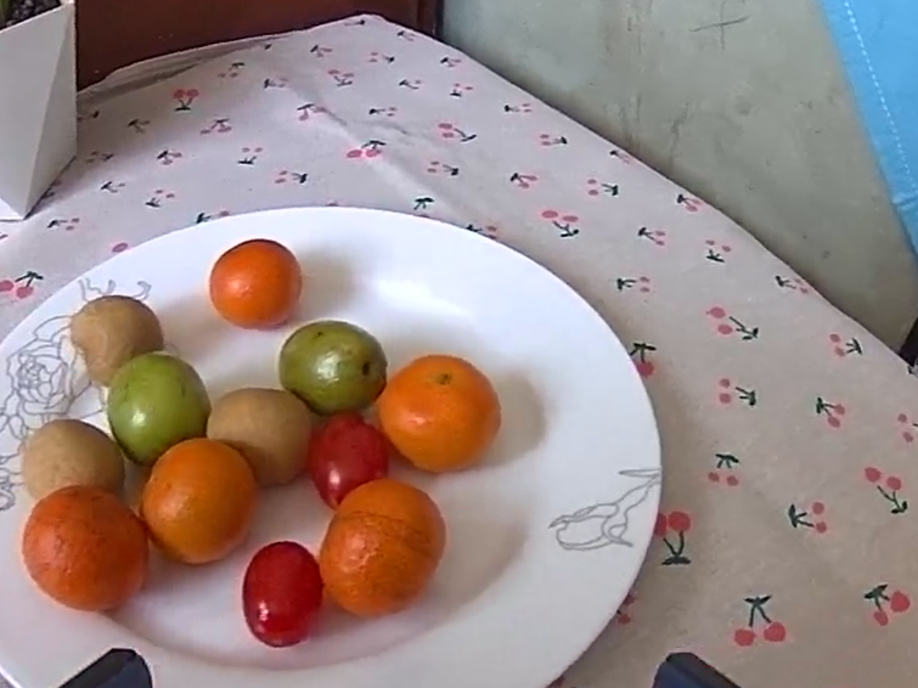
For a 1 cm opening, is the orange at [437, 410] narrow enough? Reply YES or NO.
NO
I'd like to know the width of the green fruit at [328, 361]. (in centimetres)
3.0
